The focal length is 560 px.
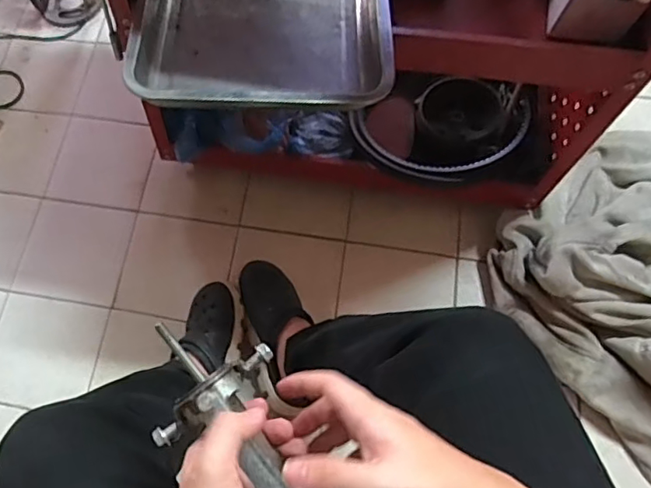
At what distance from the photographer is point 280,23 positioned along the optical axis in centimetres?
69.2

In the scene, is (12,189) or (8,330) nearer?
(8,330)

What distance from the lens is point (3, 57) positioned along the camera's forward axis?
1105 mm

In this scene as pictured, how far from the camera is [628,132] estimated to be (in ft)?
3.729

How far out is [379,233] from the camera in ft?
3.396

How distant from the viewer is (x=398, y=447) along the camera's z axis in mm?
322

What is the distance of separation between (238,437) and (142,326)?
672 mm

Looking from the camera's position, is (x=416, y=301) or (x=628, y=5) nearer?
(x=628, y=5)

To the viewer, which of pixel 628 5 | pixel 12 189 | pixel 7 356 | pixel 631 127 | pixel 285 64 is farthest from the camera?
pixel 631 127

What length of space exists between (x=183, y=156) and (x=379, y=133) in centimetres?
34.7

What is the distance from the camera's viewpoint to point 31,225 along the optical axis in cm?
97.3

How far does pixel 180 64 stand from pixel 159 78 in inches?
1.21

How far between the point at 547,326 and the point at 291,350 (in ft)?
1.405

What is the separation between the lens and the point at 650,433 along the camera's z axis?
90.0 cm

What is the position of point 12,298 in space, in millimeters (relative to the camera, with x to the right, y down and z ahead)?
(-563, 96, 912)

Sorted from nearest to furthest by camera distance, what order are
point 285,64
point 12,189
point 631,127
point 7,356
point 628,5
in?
point 285,64 → point 628,5 → point 7,356 → point 12,189 → point 631,127

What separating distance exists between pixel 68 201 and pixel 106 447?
0.709 meters

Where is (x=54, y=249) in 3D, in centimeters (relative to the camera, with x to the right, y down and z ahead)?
(-50.5, 0.9, 96.1)

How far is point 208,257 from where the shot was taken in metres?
0.986

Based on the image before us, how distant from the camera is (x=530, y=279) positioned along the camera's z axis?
37.66 inches

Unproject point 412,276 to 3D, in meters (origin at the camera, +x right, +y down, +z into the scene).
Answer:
(0.144, 0.060, 1.020)

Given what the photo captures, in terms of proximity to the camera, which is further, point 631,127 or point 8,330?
point 631,127

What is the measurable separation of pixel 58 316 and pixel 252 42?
0.583m
